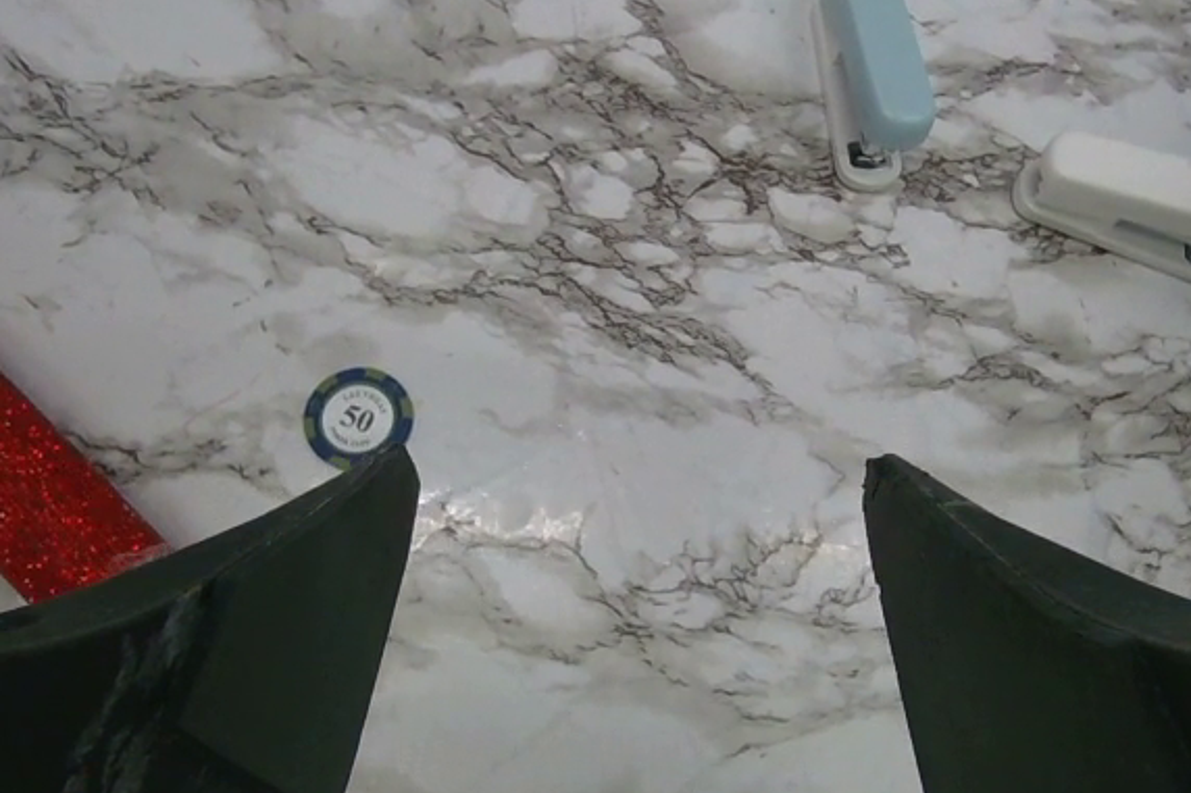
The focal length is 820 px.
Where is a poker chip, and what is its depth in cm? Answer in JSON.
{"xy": [359, 413], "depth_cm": 31.1}
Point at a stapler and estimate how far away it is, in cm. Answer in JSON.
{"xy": [1162, 211], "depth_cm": 34.3}
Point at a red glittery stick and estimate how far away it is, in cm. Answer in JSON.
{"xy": [71, 533], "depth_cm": 25.4}
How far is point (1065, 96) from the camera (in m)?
0.40
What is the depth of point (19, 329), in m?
0.30
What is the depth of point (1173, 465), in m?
0.35
